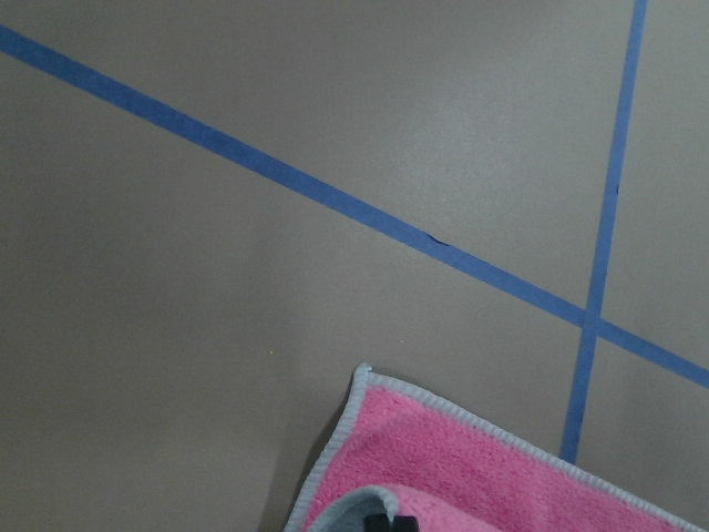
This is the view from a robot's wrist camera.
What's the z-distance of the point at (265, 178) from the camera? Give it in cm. The point at (265, 178) sits 22.3 centimeters from the camera.
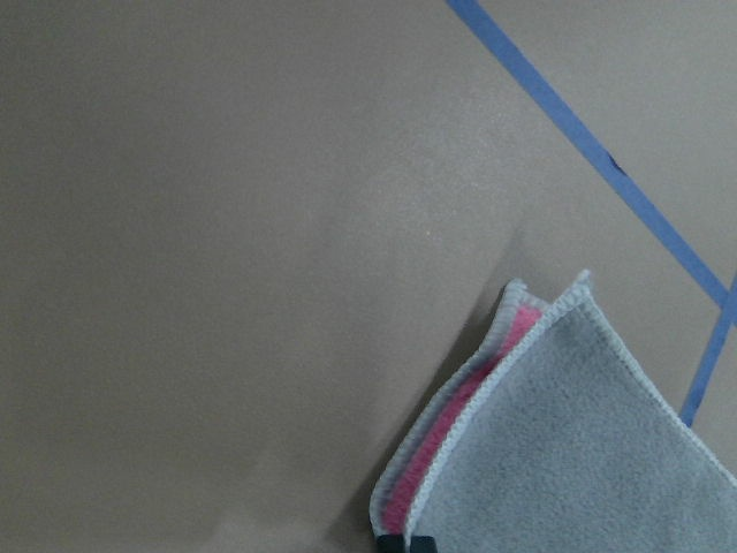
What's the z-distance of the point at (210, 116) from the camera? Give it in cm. The point at (210, 116) sits 14.8 centimeters from the camera.
